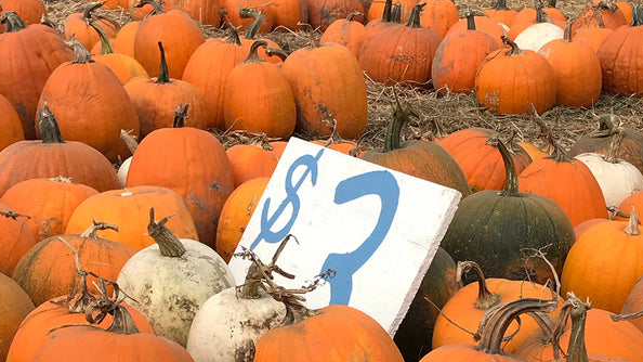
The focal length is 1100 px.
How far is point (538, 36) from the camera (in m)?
6.906
